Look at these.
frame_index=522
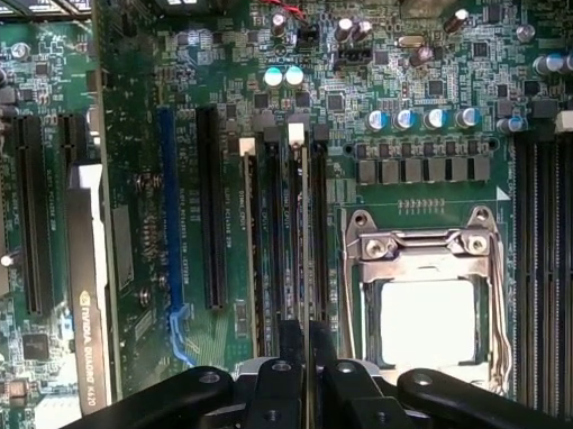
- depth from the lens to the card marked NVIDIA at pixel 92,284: 13.3 cm
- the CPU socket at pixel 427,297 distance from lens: 20.3 cm
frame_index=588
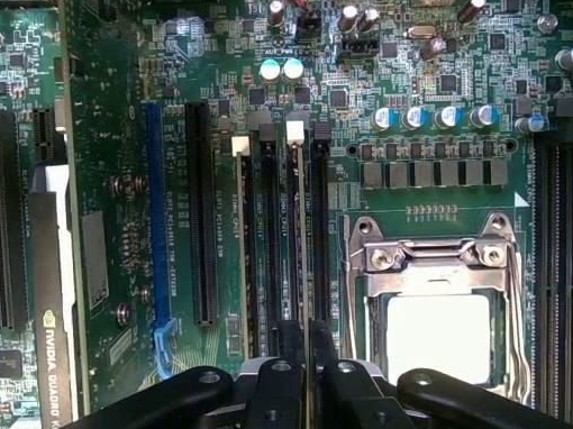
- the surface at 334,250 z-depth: 18.6 cm
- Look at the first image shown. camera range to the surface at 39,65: 19.3 cm
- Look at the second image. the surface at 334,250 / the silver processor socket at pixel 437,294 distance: 4.6 cm
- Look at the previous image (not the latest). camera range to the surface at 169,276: 19.5 cm
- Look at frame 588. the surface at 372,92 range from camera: 18.2 cm
